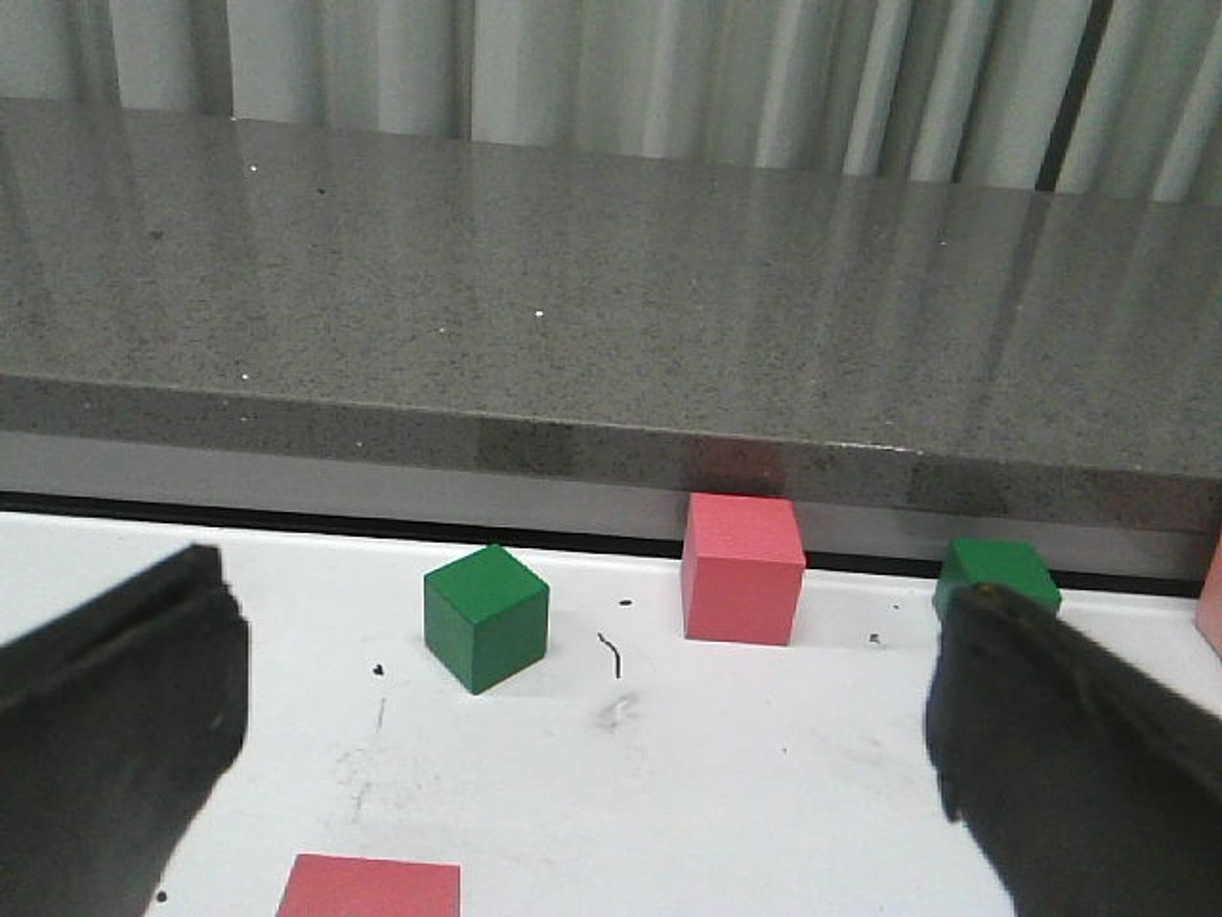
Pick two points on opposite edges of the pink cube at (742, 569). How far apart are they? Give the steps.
Actual span ≈ 8.1 cm
Edge pixels: (738, 640), (748, 497)
Apparent span = √((748 − 738)² + (640 − 497)²) = 143 px
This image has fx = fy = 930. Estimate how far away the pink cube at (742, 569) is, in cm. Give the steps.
Distance = focal length × actual span ÷ apparent span = 930 × 8.1 ÷ 143 = 52.7 cm
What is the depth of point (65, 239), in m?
0.72
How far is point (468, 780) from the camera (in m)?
0.43
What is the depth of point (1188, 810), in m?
0.07
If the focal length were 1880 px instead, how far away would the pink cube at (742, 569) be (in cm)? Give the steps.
Distance = focal length × actual span ÷ apparent span = 1880 × 8.1 ÷ 143 = 106.5 cm
